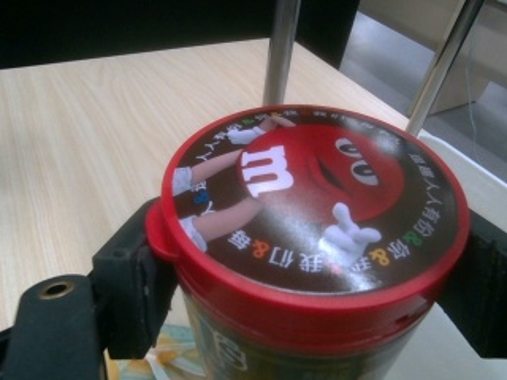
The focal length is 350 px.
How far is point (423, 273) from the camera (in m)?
0.063
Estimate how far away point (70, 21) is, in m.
0.580
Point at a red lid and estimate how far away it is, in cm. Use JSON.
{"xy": [308, 217], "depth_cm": 7.0}
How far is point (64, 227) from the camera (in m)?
0.290
